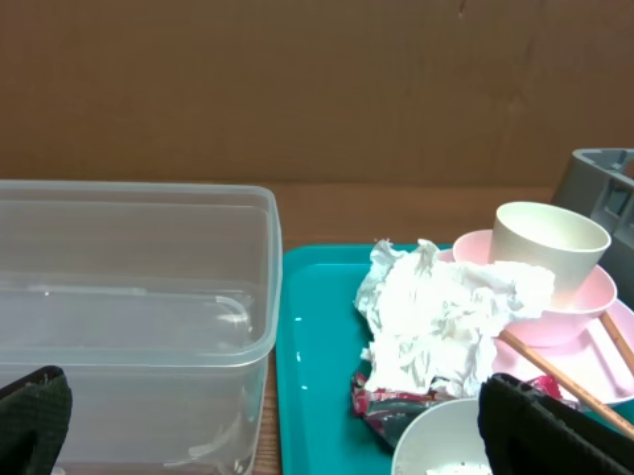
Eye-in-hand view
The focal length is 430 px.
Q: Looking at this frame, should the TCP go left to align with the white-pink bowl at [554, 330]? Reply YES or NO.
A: NO
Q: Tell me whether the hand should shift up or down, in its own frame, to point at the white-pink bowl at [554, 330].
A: down
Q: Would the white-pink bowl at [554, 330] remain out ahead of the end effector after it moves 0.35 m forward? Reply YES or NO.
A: NO
